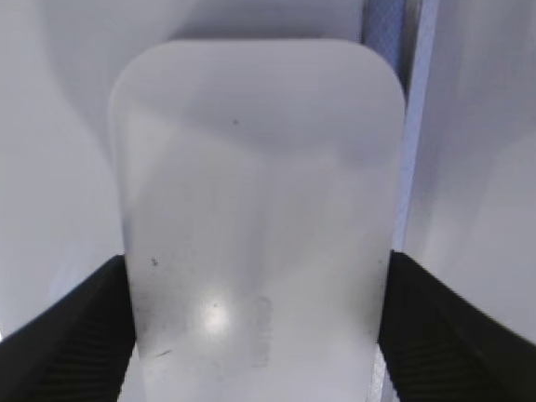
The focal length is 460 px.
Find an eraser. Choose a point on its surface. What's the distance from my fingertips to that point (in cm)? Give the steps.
Where the fingertips would meet: pixel (256, 282), depth ≈ 12.1 cm
Eraser: pixel (259, 147), depth ≈ 9.5 cm
Forward = object depth - fingertip depth = 9.5 - 12.1 = -2.6 cm
Right of the fingertips ≈ 0.1 cm
Down from the fingertips ≈ -3.4 cm
Total distance = sqrt(forward^2 + right^2 + down^2) = sqrt((-2.6)^2 + 0.1^2 + (-3.4)^2) = 4.3 cm
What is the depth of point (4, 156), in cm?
13.1
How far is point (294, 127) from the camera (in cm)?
9.4
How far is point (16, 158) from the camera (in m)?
0.13
